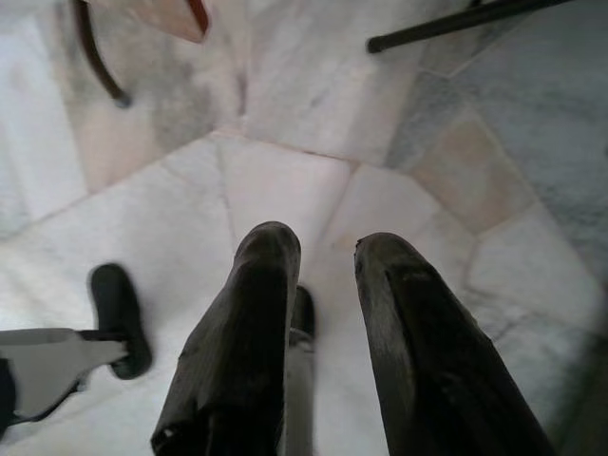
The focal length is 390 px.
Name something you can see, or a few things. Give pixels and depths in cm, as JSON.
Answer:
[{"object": "marble floor", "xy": [285, 180], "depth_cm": 63.1}]

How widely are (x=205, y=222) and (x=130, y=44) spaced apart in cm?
31.9

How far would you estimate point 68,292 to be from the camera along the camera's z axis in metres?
0.643

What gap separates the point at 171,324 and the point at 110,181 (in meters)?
0.260

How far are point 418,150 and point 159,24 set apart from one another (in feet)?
1.389

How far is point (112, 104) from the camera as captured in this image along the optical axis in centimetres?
63.1

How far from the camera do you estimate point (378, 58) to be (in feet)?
2.050

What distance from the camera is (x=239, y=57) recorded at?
62.6 centimetres

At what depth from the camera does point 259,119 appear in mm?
630

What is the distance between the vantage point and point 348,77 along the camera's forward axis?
625mm

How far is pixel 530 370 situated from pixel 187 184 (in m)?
0.651

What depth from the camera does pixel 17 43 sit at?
0.629 meters

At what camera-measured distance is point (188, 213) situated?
63.6 centimetres

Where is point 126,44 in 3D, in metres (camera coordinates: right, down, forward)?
(-0.293, -0.299, 0.624)

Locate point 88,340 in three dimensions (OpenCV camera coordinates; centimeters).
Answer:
(-27.8, 14.9, 49.0)
